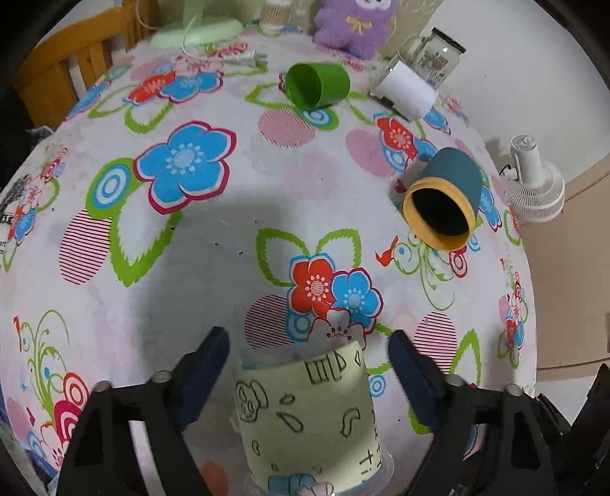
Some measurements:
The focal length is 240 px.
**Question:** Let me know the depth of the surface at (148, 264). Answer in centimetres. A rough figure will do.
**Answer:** Around 13 cm.

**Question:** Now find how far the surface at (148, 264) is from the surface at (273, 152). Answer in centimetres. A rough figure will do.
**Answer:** Around 13 cm.

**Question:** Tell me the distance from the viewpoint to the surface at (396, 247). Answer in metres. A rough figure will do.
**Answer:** Around 0.18 m.

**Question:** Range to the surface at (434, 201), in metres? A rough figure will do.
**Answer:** Around 0.20 m.

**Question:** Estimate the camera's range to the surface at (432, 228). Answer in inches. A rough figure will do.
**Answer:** Around 8 in.

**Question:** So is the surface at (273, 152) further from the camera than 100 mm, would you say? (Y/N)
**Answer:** Y.

